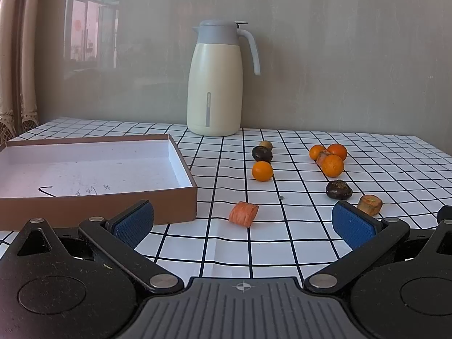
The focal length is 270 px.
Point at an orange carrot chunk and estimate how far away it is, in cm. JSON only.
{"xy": [243, 213], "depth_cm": 30.8}
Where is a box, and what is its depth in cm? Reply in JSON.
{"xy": [63, 182], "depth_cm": 35.2}
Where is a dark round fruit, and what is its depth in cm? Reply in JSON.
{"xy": [338, 190], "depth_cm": 38.3}
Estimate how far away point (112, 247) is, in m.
0.07
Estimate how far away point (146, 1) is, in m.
0.66
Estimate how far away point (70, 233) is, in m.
0.08
